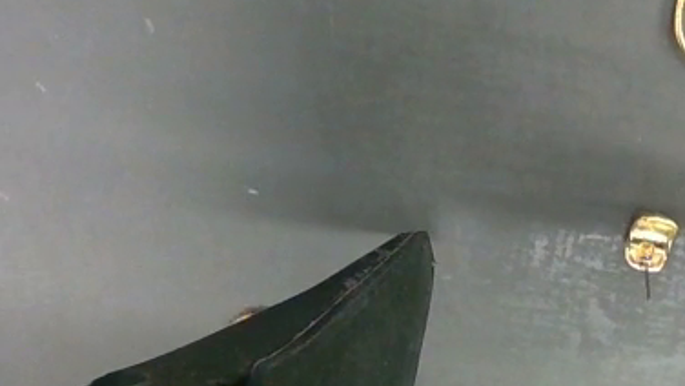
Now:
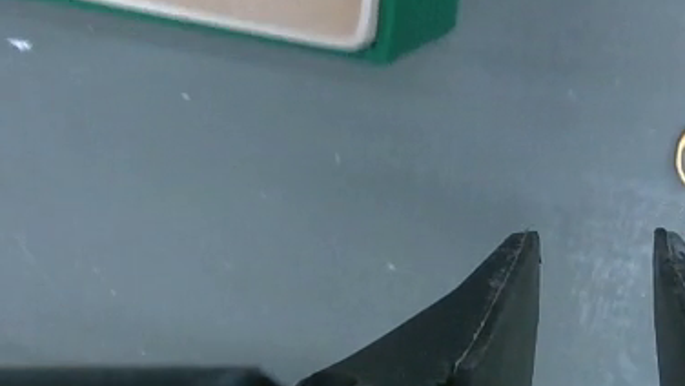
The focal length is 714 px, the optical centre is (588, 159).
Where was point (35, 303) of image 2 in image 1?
out of view
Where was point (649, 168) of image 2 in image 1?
[632, 30]
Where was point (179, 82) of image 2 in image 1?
out of view
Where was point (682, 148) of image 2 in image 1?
[683, 1]
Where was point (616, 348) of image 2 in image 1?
[584, 298]
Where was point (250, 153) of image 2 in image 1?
[11, 17]
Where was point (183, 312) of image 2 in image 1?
out of view
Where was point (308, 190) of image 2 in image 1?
[113, 75]
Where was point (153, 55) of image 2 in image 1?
out of view
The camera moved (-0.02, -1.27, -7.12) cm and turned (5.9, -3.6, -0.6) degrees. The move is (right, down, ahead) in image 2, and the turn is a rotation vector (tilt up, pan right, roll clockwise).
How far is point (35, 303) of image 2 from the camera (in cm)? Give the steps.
Match in image 1: out of view, so can't triangulate
Estimated depth ≈ 24.3 cm
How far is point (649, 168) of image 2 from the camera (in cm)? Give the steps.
Match in image 1: (632, 30)
Lens distortion: small
With the camera's turn undone = (632, 30) rotated by (-5.9, 3.6, 0.6) degrees = (677, 105)
Parallax in y = 105 − 168 = -63 px
Pixels from centre = 105 − 159 = -54 px
Depth = (focal length × move down − pixels from centre × move ahead) ÷ parallax = (714 × (-1.27) − (-54) × (-7.12)) ÷ (-63) = (-906.78 − 384.48) ÷ (-63) = -1291.26 ÷ (-63) = 20.5 cm
